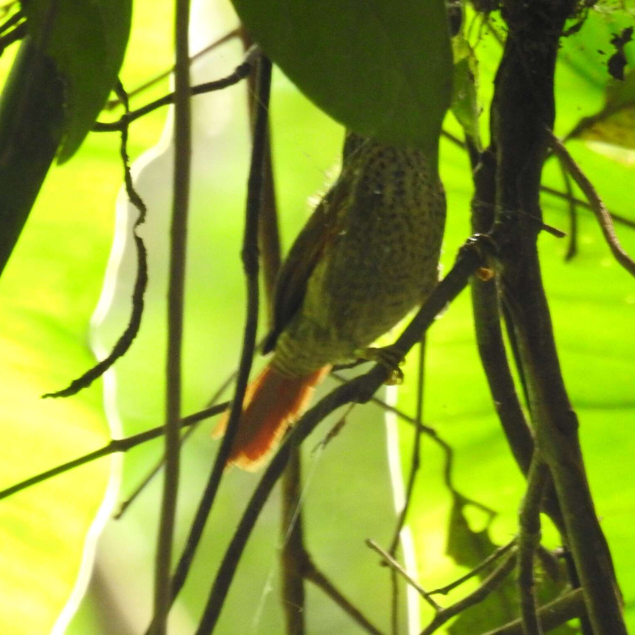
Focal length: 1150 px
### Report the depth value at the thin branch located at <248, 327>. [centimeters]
42 centimetres.

